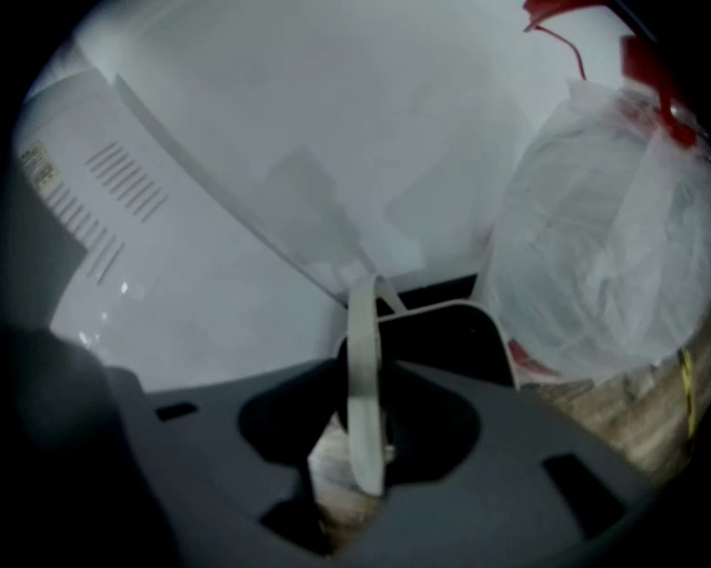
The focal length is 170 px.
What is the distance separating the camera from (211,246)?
0.575 ft

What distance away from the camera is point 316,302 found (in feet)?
1.173

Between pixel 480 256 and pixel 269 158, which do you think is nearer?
pixel 269 158

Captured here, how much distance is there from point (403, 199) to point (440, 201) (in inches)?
1.99

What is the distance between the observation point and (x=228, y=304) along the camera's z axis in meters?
0.188

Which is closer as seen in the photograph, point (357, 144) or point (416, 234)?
point (357, 144)

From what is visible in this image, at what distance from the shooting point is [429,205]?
0.676 feet

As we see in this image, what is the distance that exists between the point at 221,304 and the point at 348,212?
0.209m

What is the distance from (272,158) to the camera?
0.507 feet

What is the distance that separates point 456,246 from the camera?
266mm

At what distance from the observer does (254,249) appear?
239 millimetres

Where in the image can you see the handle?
[362, 355]

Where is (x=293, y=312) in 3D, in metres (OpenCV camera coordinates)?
(-0.120, 0.059, 0.297)

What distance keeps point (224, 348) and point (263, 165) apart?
0.235m

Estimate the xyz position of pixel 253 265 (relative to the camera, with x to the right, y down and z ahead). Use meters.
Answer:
(-0.161, -0.023, 0.233)

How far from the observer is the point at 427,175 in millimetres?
172

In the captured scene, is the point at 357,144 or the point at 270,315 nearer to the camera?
the point at 357,144

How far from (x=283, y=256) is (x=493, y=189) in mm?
350
